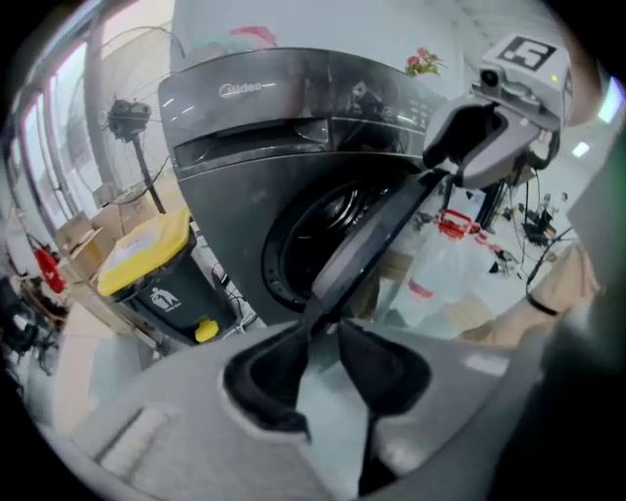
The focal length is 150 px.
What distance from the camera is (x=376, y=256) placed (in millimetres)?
104

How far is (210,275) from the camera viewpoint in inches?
21.87

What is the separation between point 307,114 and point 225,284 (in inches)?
37.67

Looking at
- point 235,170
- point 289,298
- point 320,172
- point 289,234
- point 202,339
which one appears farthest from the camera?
point 202,339

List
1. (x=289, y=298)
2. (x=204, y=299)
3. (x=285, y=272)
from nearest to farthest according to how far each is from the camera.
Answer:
(x=285, y=272)
(x=289, y=298)
(x=204, y=299)

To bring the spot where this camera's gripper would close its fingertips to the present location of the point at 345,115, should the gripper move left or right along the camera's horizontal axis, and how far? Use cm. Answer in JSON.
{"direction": "right", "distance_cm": 2.6}

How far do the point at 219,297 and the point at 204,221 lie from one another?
53.7cm

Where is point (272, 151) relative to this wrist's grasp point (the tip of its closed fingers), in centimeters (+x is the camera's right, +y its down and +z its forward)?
(-6.2, -16.9, 4.2)

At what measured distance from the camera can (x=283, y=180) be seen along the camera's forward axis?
17.8 centimetres

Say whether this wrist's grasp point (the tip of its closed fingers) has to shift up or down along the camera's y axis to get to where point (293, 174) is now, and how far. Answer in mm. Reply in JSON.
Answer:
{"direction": "up", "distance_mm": 149}

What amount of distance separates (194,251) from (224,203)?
0.414m

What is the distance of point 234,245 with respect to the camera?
0.217 meters

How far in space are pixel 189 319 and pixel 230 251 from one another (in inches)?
22.11

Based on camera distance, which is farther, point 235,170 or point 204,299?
point 204,299

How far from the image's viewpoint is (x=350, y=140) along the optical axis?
166mm

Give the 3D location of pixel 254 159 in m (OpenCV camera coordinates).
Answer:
(-0.076, -0.107, 0.152)

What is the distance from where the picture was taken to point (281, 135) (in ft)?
0.473

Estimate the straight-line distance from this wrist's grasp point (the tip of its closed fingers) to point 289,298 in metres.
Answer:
0.281

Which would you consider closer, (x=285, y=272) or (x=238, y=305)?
(x=285, y=272)

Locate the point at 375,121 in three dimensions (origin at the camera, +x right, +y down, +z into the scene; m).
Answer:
(0.077, -0.171, 0.155)

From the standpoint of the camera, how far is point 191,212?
16.5 centimetres

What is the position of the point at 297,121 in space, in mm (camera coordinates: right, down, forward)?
(-24, -147, 139)

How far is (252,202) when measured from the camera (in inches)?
7.28

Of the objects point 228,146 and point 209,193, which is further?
point 209,193

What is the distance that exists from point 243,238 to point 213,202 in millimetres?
69

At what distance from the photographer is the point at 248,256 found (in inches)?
9.39

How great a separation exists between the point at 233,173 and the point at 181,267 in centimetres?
39.9
